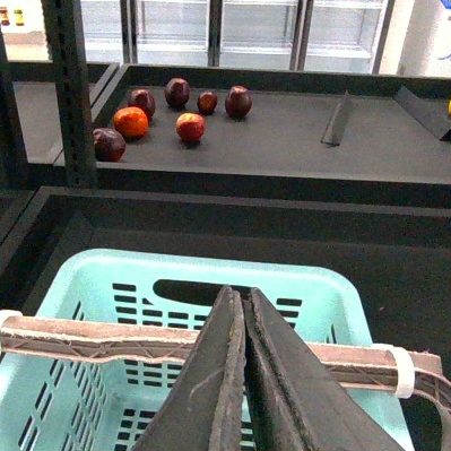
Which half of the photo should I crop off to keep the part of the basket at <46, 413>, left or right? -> Right.
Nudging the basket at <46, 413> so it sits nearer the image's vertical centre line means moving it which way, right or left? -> Right.
